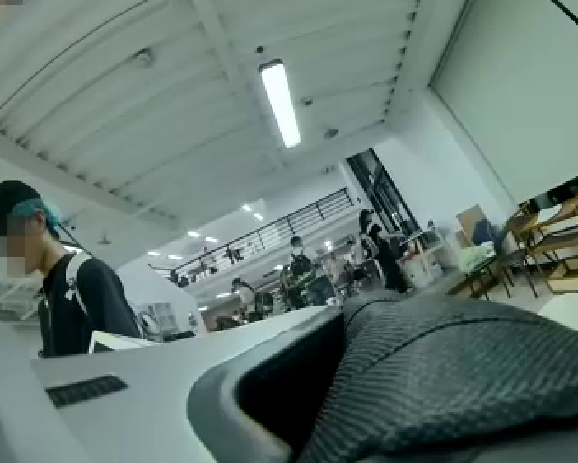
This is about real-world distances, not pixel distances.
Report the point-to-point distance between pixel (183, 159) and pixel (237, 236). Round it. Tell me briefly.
approx 2.5 m
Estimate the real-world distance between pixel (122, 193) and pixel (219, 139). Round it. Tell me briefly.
About 1.4 m.
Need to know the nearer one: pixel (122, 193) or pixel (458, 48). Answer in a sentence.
Pixel (458, 48) is in front.
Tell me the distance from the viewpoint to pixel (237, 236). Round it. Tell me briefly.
Around 5.0 m.
